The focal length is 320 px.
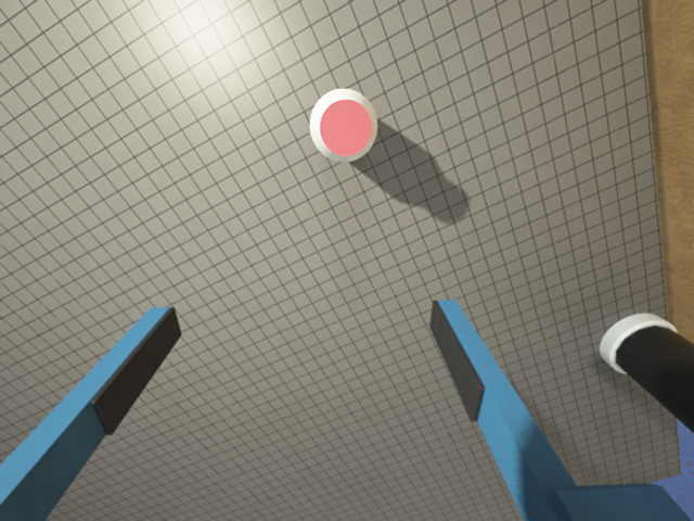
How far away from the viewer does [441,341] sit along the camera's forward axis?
0.286ft

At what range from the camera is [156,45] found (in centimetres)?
29.2

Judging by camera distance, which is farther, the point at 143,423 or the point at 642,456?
the point at 642,456

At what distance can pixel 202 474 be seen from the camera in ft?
1.75

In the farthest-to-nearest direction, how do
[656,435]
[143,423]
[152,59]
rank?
[656,435], [143,423], [152,59]

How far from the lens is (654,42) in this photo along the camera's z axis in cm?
51.3

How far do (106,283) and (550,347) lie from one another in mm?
588

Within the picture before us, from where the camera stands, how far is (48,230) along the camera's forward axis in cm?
35.8

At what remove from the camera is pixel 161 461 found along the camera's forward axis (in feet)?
1.69

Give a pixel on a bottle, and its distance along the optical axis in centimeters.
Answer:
(344, 125), 18.2 centimeters

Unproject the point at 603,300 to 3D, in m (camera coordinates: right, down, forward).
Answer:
(0.337, 0.052, 0.418)

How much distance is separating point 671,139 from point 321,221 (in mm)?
649

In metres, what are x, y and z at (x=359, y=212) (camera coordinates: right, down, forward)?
(0.014, -0.055, 0.360)

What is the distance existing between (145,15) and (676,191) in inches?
33.60

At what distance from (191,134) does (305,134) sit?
0.377 feet

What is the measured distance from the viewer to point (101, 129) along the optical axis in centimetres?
31.8

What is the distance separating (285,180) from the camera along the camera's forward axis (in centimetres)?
34.4

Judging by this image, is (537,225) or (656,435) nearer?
(537,225)
